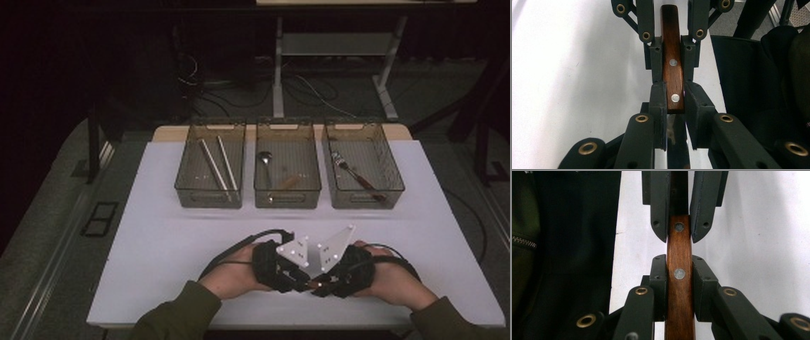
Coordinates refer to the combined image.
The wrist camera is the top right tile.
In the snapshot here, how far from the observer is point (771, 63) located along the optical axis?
244 millimetres

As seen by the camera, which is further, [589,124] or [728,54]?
[728,54]

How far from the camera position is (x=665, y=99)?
0.077 metres

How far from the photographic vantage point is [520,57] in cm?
16.3

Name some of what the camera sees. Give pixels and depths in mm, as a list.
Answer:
- wooden handle (673, 66): 98 mm

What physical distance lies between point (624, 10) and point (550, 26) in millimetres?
141

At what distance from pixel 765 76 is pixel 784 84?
0.088 ft

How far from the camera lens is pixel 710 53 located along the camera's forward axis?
6.98 inches

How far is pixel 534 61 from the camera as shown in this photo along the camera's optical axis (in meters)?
0.162

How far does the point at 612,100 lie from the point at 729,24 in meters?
1.076

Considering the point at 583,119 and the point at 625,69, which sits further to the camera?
the point at 625,69

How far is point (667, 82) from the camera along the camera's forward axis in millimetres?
94

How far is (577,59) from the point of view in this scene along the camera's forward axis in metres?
0.166

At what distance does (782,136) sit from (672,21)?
0.199 meters

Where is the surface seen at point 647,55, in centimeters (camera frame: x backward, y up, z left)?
(-10.2, 2.0, 0.9)

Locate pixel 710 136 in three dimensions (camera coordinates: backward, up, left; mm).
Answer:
(-71, -24, -23)

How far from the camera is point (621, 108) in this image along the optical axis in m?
0.148

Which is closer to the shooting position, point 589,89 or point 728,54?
point 589,89
